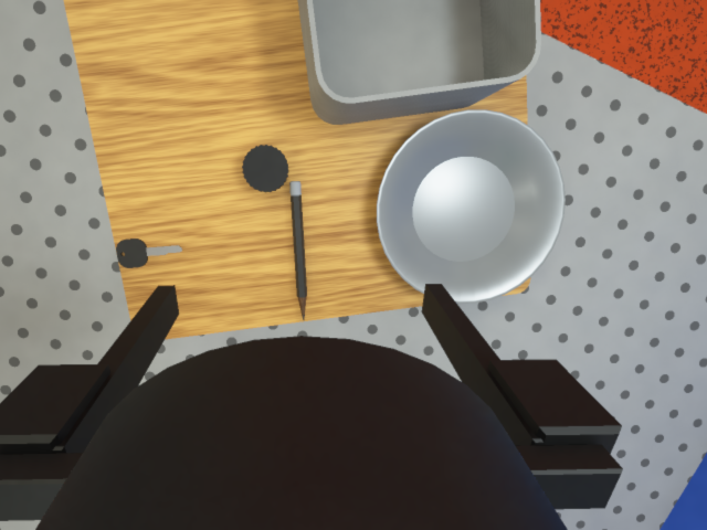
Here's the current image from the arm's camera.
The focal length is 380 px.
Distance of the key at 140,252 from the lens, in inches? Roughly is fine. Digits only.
13

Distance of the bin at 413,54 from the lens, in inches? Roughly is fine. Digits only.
14

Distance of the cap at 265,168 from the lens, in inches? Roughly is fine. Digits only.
13

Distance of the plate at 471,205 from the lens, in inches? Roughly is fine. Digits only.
15

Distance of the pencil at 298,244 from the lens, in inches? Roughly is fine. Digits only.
14

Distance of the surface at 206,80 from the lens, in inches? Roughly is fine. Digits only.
13

